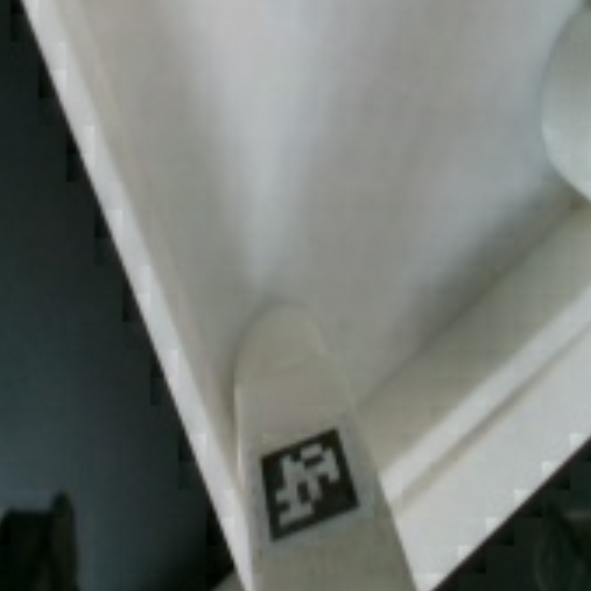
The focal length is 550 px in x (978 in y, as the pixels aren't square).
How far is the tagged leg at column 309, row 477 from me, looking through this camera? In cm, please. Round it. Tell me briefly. The depth is 13 centimeters.
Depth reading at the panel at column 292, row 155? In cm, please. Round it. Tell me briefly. 17 centimeters or so.
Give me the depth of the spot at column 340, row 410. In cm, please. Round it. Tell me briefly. That's 14 centimeters.
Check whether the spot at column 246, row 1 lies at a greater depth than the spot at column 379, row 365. No
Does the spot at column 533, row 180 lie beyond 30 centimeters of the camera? No
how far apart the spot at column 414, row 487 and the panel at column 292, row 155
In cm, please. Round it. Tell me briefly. My estimate is 7 centimeters.
